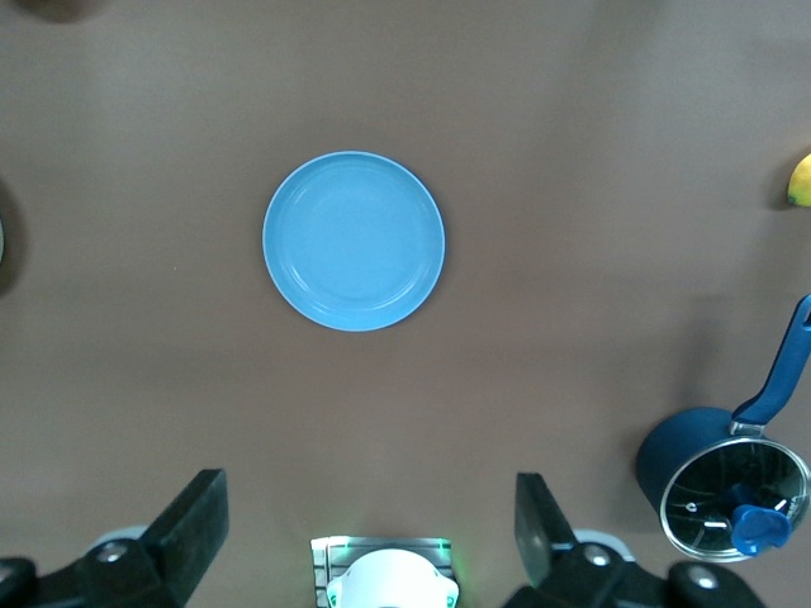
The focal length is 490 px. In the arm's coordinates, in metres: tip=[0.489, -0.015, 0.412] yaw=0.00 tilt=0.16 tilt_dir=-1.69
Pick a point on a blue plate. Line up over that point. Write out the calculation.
Blue plate: at (352, 237)
Where the gripper would land: (402, 258)
Offset right in the picture ≈ -0.055 m
Offset up in the picture ≈ 0.025 m
Picture right, in the arm's axes = (cos(yaw), sin(yaw)) = (cos(0.00), sin(0.00)) = (1.000, 0.000)
Picture up, in the arm's axes = (-sin(yaw), cos(yaw)) = (0.000, 1.000)
Move = offset right * picture right + offset up * picture up = -0.055 * (1.000, 0.000) + 0.025 * (0.000, 1.000) = (-0.055, 0.025) m
Goal = tip + move = (0.489, -0.015) + (-0.055, 0.025) = (0.434, 0.010) m
Distance to move = sqrt((-0.055)^2 + 0.025^2) = 0.060 m
Lined up before the move (within 0.02 m)? 0.060 >= 0.02, so no
